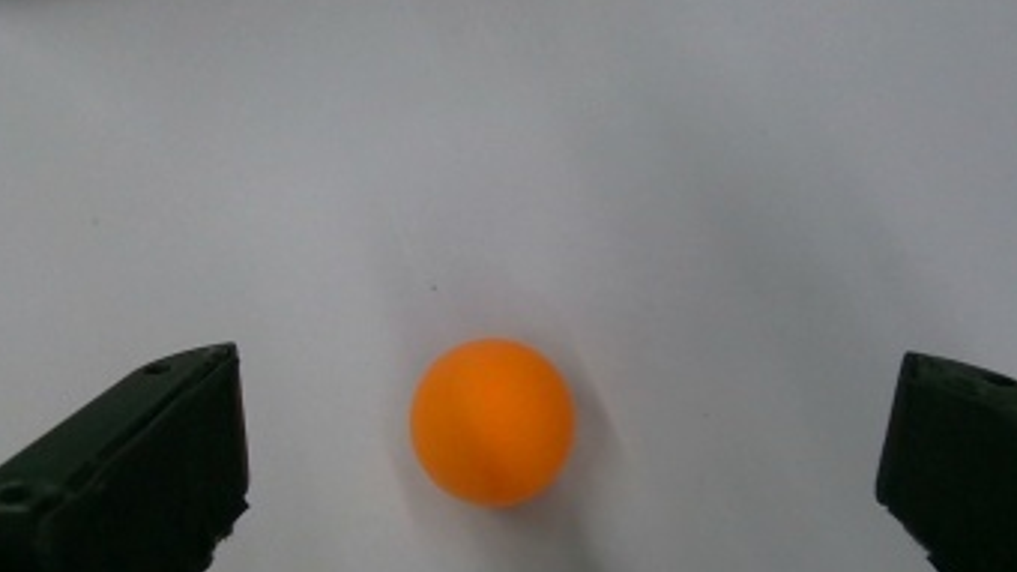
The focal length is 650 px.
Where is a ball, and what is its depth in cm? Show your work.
Pixel: (492, 420)
Edges: (493, 339), (493, 507)
Size in the image = 507 - 339 = 168 px
Real size ≈ 3.8 cm
Distance from the camera = focal length * real size / size in the image = 650 * 3.8 / 168 = 14.7 cm
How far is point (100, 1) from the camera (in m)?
0.22
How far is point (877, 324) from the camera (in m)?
0.19
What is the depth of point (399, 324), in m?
0.18
